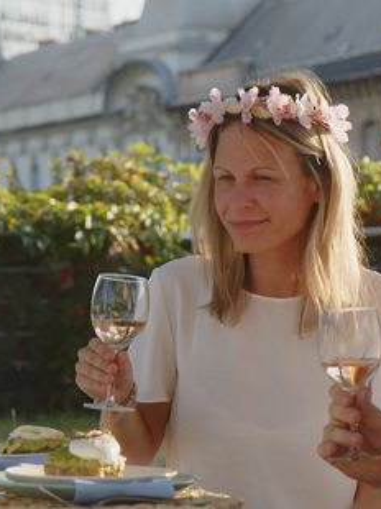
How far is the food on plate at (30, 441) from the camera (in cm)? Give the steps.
Edges: (5, 441), (66, 438)
Actual size ≈ 11.7 cm
Apparent size = √((66 - 5)² + (441 - 438)²) = 61 px
Focal length ≈ 1860 px
Distance = focal length × actual size / apparent size = 1860 × 11.7 / 61 = 356.8 cm
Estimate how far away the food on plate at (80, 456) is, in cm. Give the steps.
Edges: (46, 458), (125, 458)
Actual size ≈ 13.5 cm
Apparent size = 125 - 46 = 79 px
Distance = focal length × actual size / apparent size = 1860 × 13.5 / 79 = 317.8 cm
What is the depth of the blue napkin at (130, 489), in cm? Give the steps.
Edges: (74, 492), (174, 490)
Actual size ≈ 16.8 cm
Apparent size = √((174 - 74)² + (492 - 490)²) = 100 px
Distance = focal length × actual size / apparent size = 1860 × 16.8 / 100 = 312.5 cm
